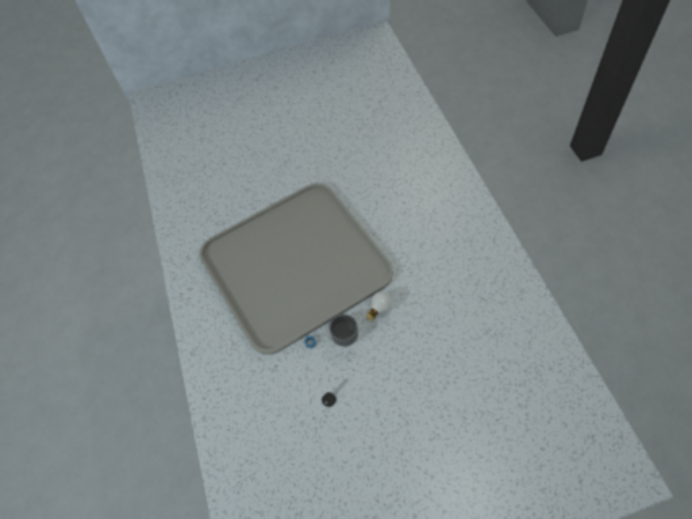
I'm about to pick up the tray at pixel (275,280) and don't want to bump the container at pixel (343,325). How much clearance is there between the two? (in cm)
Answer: 1
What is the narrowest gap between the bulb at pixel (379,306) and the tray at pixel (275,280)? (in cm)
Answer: 1
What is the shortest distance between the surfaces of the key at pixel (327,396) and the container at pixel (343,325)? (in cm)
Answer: 6
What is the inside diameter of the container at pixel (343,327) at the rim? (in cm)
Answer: 5
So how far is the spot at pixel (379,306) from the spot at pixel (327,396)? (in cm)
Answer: 18
